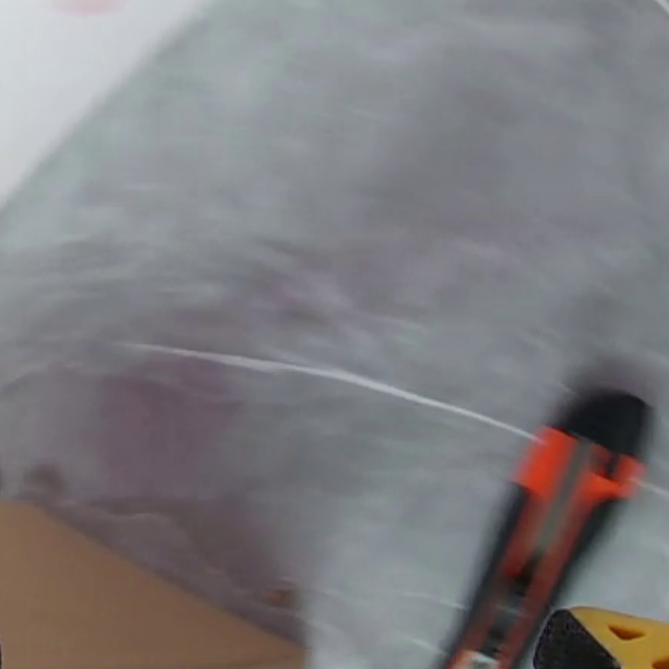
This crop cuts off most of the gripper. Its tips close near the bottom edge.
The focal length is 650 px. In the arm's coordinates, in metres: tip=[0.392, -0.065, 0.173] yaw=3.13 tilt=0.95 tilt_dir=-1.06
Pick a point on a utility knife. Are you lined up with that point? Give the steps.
Utility knife: pixel (553, 538)
Spot straight below the gripper: (514, 570)
Error right in the image ≈ 0.015 m
Error up in the image ≈ 0.010 m
Image right, in the arm's axes = (cos(yaw), sin(yaw)) = (cos(3.13), sin(3.13)) = (-1.000, 0.012)
Image up, in the arm's axes = (-sin(yaw), cos(yaw)) = (-0.012, -1.000)
Move = error right × image right + error up × image up = 0.015 × (-1.000, 0.012) + 0.010 × (-0.012, -1.000) = (-0.015, -0.010) m
Target = tip + move = (0.392, -0.065) + (-0.015, -0.010) = (0.377, -0.075) m
Length of the move = √((-0.015)² + (-0.010)²) = 0.018 m
Lined up (within 0.02 m)? 0.018 < 0.02, so yes
